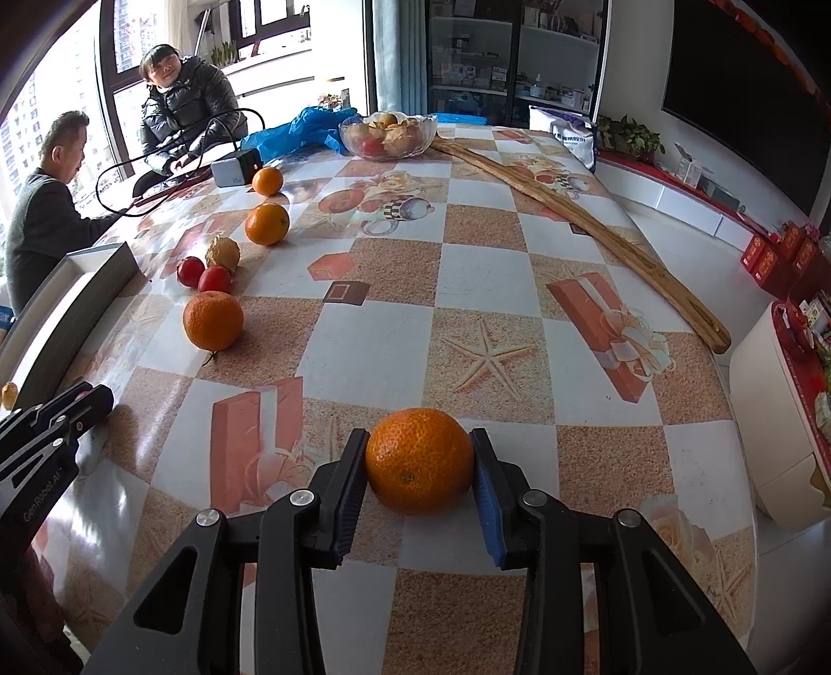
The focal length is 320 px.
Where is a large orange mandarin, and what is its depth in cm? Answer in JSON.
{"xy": [419, 453], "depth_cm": 9.1}
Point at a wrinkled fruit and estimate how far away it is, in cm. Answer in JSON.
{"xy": [188, 270], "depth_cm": 18.3}
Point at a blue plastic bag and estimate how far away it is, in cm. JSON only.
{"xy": [316, 125], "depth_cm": 35.5}
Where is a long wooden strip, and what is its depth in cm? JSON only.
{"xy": [633, 256], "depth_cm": 19.4}
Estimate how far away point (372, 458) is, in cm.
9.5
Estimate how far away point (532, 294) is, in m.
0.182
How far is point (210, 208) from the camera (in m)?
0.281
